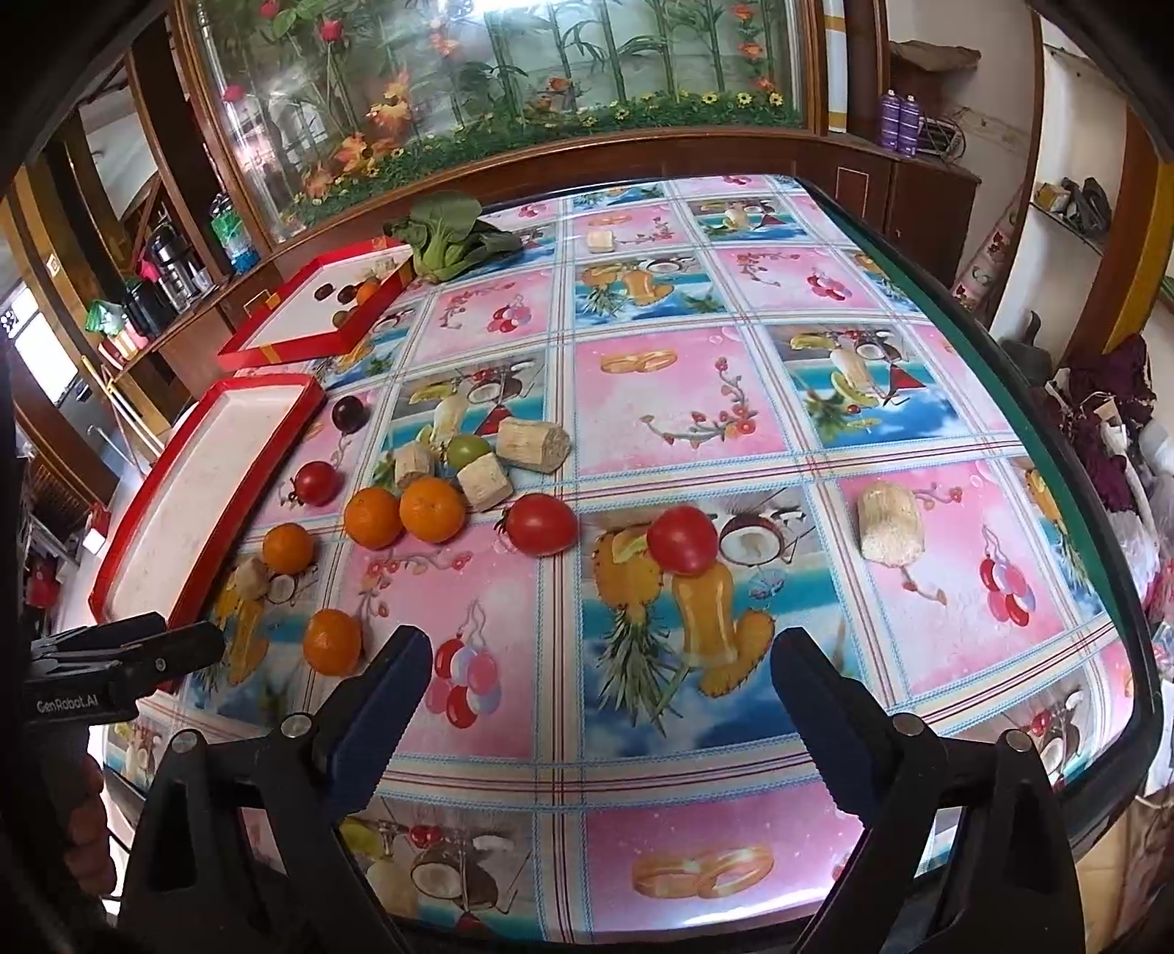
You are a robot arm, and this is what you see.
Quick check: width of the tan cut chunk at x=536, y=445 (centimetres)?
About 2.7 cm, judging by the image.
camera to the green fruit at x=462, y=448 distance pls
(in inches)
About 10.0 in from the camera.
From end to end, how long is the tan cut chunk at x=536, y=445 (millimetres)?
close to 41 mm
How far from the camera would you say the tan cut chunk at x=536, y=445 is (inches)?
Approximately 9.4 in.
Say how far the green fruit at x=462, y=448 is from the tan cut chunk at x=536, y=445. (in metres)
Roughly 0.048 m in a straight line.
